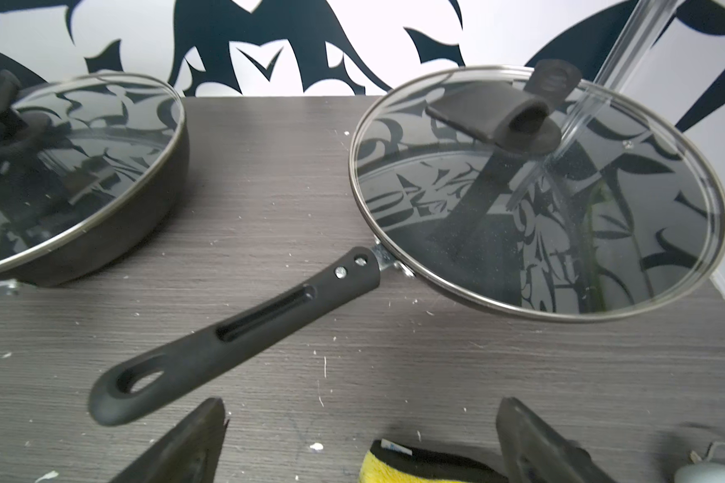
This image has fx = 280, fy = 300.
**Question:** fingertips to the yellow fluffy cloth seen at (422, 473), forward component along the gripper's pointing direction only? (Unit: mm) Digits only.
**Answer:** 41

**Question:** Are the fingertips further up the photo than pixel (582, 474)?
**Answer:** yes

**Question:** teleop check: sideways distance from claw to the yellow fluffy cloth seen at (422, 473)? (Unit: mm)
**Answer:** 35 to the right

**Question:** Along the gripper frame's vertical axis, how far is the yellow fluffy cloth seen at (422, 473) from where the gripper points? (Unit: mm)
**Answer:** 116 down

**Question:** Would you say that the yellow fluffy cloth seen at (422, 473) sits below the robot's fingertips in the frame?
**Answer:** yes

